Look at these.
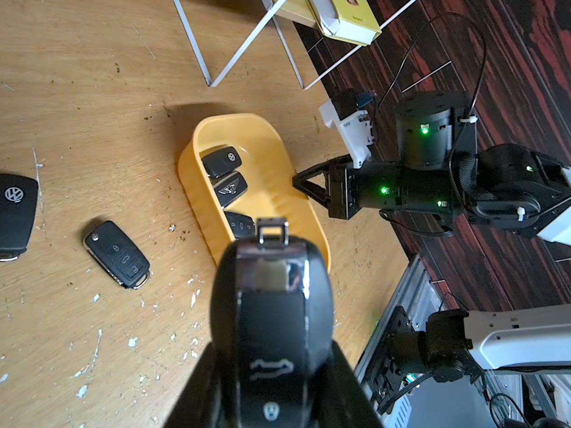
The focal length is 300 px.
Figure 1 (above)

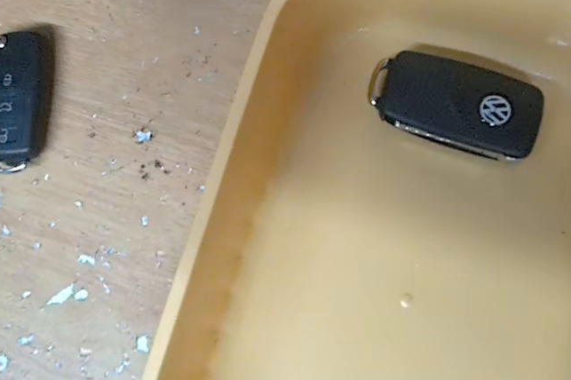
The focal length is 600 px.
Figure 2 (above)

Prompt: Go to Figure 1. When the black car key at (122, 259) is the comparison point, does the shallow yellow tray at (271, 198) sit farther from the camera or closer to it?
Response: Farther

